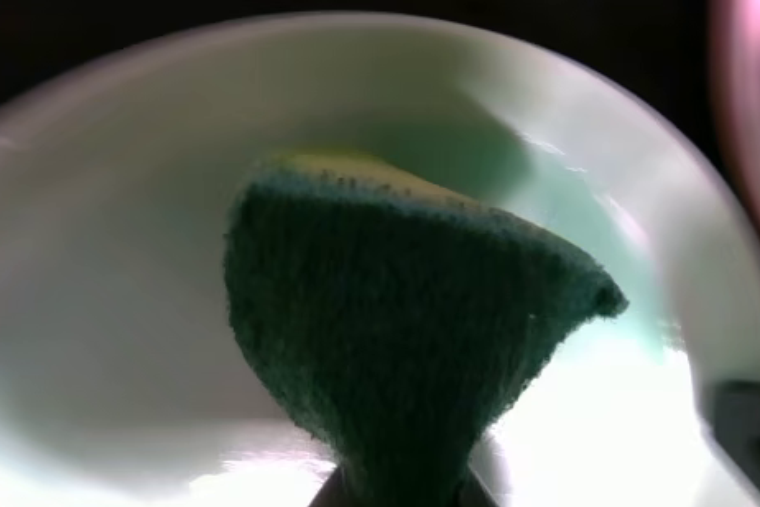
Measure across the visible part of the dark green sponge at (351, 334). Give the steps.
Actual size ≈ 4.8 cm
Opposite edges: (225, 247), (486, 427)
Size in the image = sqrt((486 - 225)^2 + (427 - 247)^2) = 317 px
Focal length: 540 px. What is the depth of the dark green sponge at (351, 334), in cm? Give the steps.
Distance = focal length * actual size / size in the image = 540 * 4.8 / 317 = 8.2 cm
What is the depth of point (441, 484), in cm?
7.8
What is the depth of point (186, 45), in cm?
8.6
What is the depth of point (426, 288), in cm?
7.5
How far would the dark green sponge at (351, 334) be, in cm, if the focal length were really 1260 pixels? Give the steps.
Distance = focal length * actual size / size in the image = 1260 * 4.8 / 317 = 19.1 cm
